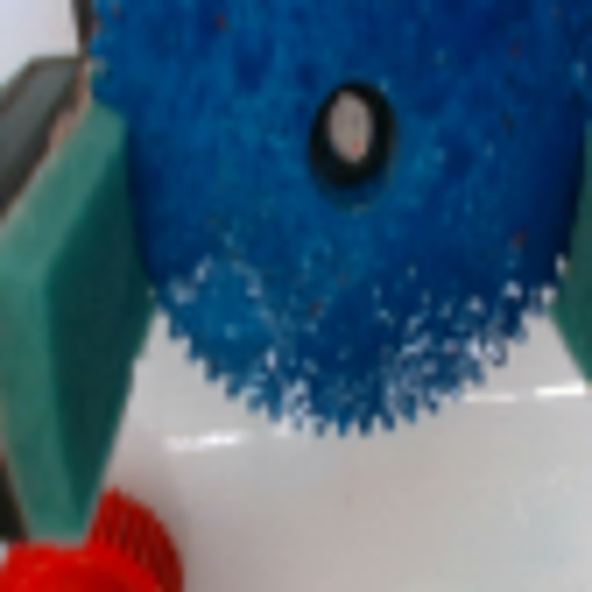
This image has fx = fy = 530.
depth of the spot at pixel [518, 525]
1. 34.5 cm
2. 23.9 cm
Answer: 1.
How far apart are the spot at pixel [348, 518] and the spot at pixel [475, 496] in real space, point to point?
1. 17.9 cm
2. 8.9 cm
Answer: 2.
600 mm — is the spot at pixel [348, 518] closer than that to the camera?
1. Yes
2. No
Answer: 1.
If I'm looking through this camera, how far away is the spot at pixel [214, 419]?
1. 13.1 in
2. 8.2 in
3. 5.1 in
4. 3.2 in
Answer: 1.
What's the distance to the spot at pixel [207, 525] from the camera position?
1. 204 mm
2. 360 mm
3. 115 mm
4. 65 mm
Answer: 2.
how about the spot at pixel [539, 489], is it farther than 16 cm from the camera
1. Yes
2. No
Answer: 1.
